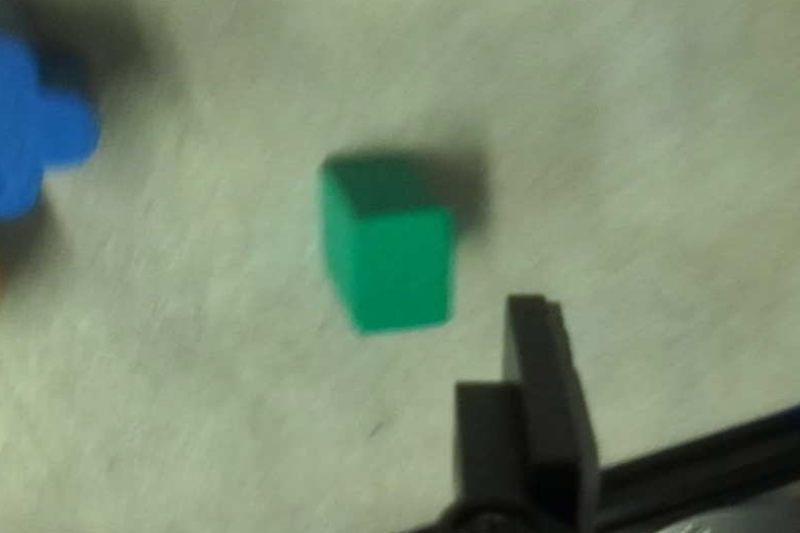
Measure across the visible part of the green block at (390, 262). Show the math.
Physical size: about 5.0 cm
Edge pixels: (384, 156), (395, 328)
Size in pixels = sqrt((395 - 384)^2 + (328 - 156)^2) = 172 px
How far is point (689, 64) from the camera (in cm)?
33.0
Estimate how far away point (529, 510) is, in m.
0.108
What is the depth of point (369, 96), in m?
0.307
